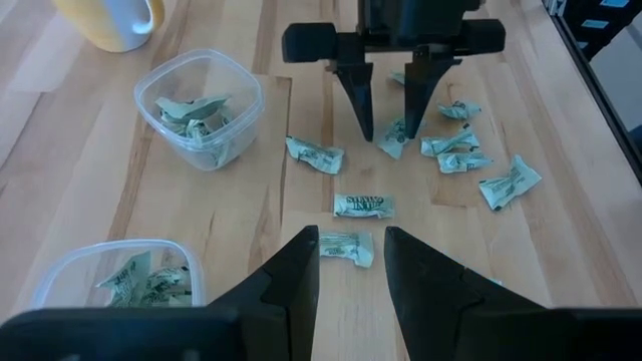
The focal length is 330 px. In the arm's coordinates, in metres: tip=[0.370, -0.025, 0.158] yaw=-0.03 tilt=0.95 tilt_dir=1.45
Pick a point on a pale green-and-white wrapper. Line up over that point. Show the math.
Pale green-and-white wrapper: at (324, 158)
Spot straight below the gripper: (313, 325)
Offset right in the image ≈ 0.005 m
Offset up in the image ≈ 0.135 m
Image right, in the arm's axes = (cos(yaw), sin(yaw)) = (cos(-0.03), sin(-0.03)) = (1.000, -0.030)
Image up, in the arm's axes = (-sin(yaw), cos(yaw)) = (0.030, 1.000)
Move = offset right * image right + offset up * image up = 0.005 * (1.000, -0.030) + 0.135 * (0.030, 1.000) = (0.009, 0.135) m
Target = tip + move = (0.370, -0.025) + (0.009, 0.135) = (0.379, 0.110) m
Length of the move = sqrt(0.009^2 + 0.135^2) = 0.135 m
Lined up to begin with (within 0.02 m)? 0.135 >= 0.02, so no
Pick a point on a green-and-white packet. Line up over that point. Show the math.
Green-and-white packet: at (500, 190)
Spot straight below the gripper: (313, 325)
Offset right in the image ≈ 0.168 m
Offset up in the image ≈ 0.115 m
Image right, in the arm's axes = (cos(yaw), sin(yaw)) = (cos(-0.03), sin(-0.03)) = (1.000, -0.030)
Image up, in the arm's axes = (-sin(yaw), cos(yaw)) = (0.030, 1.000)
Move = offset right * image right + offset up * image up = 0.168 * (1.000, -0.030) + 0.115 * (0.030, 1.000) = (0.171, 0.110) m
Target = tip + move = (0.370, -0.025) + (0.171, 0.110) = (0.541, 0.085) m
Length of the move = sqrt(0.171^2 + 0.110^2) = 0.203 m
Lined up to begin with (within 0.02 m)? 0.203 >= 0.02, so no
